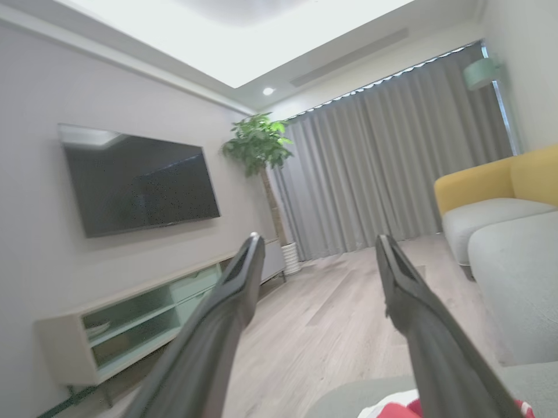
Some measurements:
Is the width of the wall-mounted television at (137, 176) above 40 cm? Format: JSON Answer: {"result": true}
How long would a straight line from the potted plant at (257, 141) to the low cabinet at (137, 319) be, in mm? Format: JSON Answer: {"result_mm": 2159}
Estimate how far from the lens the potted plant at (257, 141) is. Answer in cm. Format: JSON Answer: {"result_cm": 318.2}
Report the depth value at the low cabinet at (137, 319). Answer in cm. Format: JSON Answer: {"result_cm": 165.6}
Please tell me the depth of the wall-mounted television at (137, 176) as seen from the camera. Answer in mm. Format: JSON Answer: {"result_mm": 2071}
